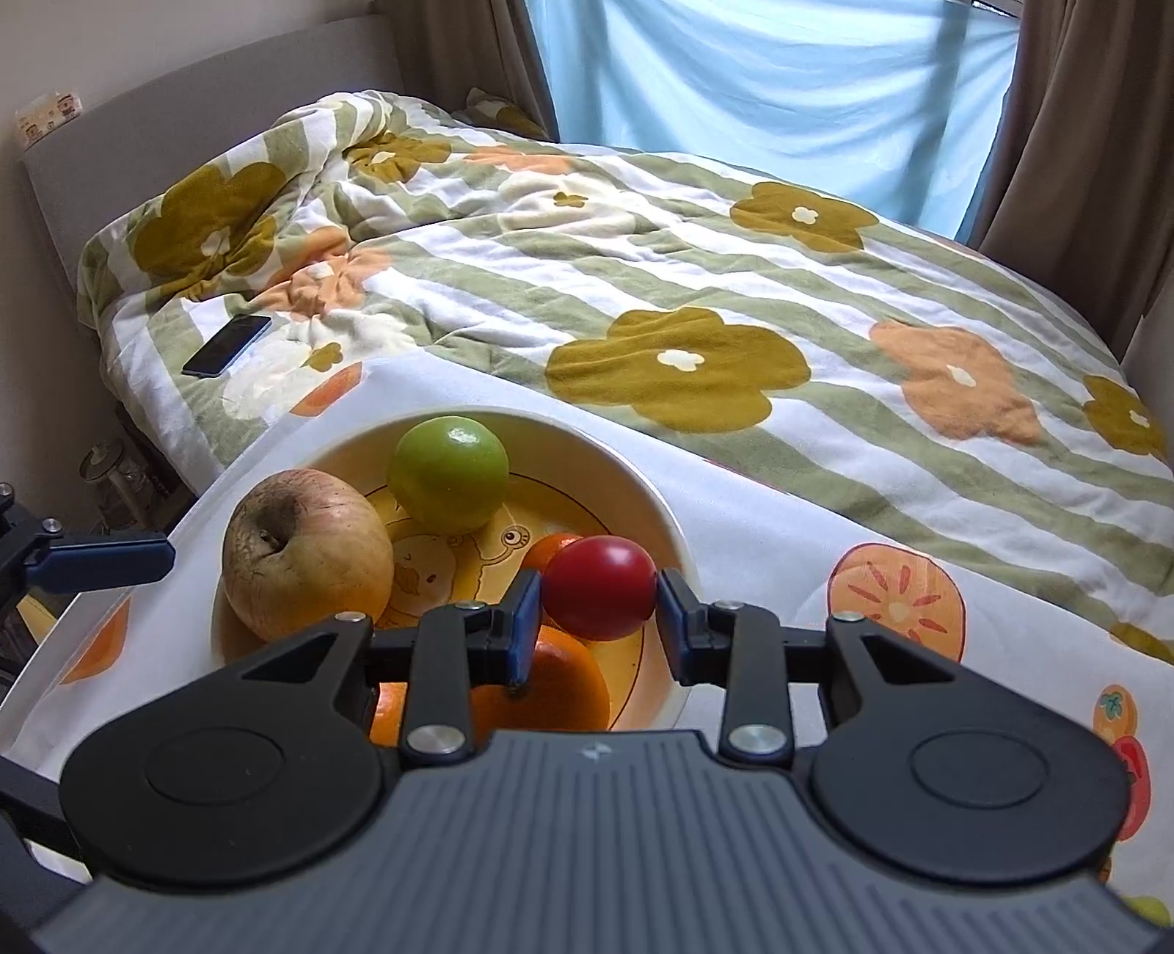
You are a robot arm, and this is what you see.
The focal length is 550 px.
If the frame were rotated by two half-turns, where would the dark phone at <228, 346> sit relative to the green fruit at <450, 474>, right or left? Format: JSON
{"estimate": "left"}
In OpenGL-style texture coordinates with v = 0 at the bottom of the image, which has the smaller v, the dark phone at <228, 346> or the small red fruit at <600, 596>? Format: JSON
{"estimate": "the small red fruit"}
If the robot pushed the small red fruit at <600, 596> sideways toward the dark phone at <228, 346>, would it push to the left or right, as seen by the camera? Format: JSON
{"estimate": "left"}
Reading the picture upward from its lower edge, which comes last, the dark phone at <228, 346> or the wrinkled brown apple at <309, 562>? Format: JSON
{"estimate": "the dark phone"}
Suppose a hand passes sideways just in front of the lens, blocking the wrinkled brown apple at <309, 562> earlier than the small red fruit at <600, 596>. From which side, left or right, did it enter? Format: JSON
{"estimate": "left"}
